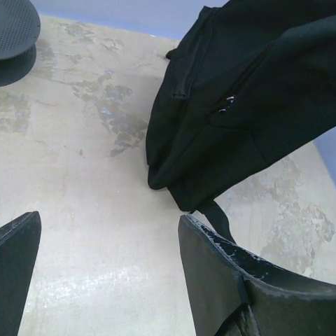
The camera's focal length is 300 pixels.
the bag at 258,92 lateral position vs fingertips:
15.3 centimeters to the right
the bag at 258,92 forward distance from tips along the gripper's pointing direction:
20.0 centimeters
